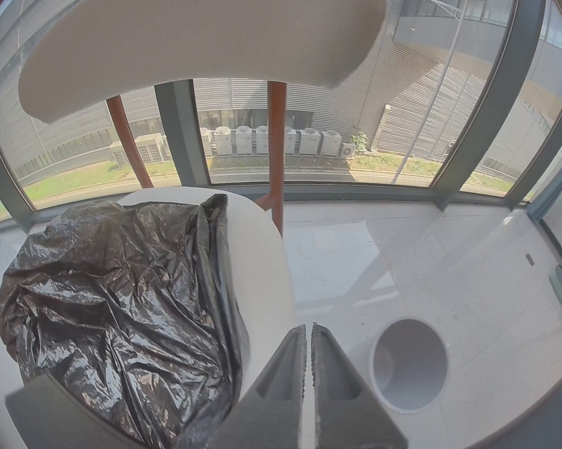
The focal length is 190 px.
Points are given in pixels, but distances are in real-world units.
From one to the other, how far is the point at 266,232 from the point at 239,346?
15.8 cm

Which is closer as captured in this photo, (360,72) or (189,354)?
(189,354)

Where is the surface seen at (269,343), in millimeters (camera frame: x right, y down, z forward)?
(-14, 122, 174)

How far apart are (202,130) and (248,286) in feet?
2.285

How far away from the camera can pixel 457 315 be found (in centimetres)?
55.6

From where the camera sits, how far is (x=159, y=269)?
20.3cm

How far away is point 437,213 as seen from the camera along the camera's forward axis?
980mm

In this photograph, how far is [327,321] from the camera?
56.9 centimetres

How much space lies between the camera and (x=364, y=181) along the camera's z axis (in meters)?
0.944

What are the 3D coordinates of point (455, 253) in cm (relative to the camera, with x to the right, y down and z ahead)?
(97.0, 15.6, 77.6)

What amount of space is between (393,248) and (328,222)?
0.333 meters

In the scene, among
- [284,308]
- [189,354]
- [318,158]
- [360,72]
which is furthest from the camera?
[318,158]

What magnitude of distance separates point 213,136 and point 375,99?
2.233ft

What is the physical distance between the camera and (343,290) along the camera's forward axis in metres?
0.643

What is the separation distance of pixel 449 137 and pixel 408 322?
1076mm

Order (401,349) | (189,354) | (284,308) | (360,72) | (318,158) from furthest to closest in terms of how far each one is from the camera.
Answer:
1. (318,158)
2. (360,72)
3. (401,349)
4. (284,308)
5. (189,354)

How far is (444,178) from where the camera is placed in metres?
0.930

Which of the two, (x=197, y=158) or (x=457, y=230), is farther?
(x=457, y=230)

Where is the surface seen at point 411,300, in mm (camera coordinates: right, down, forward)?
(523, 308, 613)

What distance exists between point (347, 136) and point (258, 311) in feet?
2.665

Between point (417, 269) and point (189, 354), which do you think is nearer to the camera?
point (189, 354)

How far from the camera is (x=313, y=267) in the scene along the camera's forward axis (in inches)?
27.48

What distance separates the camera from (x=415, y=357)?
1.207ft
